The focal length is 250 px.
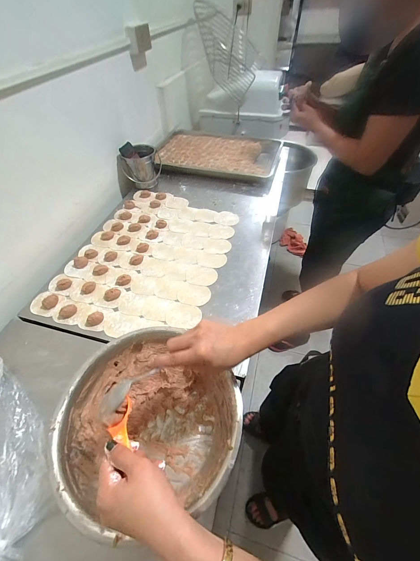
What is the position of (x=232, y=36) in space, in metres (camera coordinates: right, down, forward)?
(0.148, -1.634, 1.667)

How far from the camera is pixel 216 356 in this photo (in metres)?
0.332

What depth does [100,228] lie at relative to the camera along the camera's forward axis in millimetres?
888

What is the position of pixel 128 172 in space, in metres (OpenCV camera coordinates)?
(-0.330, -0.432, 1.001)

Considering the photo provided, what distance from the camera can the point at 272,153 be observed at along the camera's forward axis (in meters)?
1.212

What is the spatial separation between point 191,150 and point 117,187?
42.4cm

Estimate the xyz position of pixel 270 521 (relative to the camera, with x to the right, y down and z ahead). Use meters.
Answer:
(0.224, 0.899, 0.939)

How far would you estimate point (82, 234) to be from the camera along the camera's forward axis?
0.829 metres

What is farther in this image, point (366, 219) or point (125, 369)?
point (366, 219)

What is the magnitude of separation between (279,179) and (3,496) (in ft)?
3.921

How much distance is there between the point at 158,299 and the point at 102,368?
0.243 m

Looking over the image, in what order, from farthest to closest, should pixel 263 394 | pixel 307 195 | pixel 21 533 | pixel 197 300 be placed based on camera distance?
pixel 307 195
pixel 263 394
pixel 197 300
pixel 21 533

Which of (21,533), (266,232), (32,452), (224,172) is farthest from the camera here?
(224,172)

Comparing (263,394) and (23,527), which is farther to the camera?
(263,394)

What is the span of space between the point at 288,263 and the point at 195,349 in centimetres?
165.3

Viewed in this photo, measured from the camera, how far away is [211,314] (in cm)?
63.6

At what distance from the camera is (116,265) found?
30.20 inches

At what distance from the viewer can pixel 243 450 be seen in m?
1.112

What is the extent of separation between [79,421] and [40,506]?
118 millimetres

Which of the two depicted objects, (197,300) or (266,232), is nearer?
(197,300)

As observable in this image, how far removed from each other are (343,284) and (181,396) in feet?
1.206

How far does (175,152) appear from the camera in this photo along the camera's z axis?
1226 mm

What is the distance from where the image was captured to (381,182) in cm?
83.3
